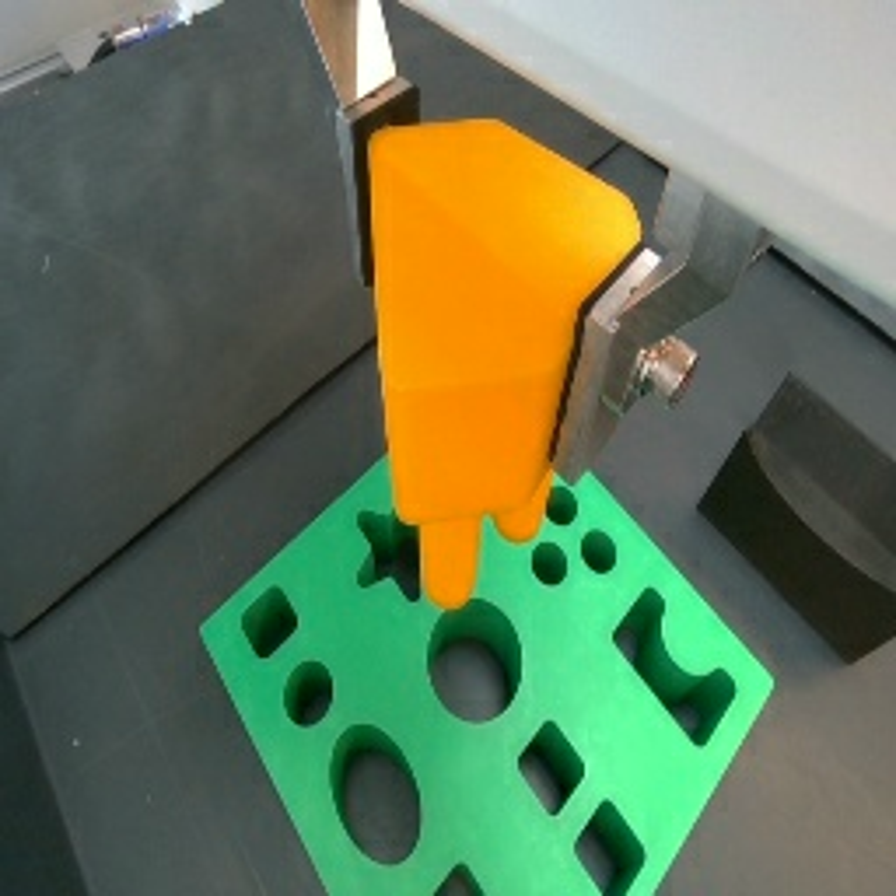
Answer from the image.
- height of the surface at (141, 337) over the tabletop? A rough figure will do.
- 7 cm.
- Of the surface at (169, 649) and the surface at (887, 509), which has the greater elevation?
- The surface at (887, 509).
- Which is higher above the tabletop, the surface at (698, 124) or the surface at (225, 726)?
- The surface at (698, 124).
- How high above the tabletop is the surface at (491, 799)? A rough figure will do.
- 5 cm.
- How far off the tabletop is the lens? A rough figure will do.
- 34 cm.
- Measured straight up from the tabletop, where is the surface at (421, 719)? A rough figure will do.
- 5 cm.
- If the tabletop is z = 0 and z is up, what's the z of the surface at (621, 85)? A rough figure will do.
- 31 cm.
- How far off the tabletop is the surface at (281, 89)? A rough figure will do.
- 13 cm.
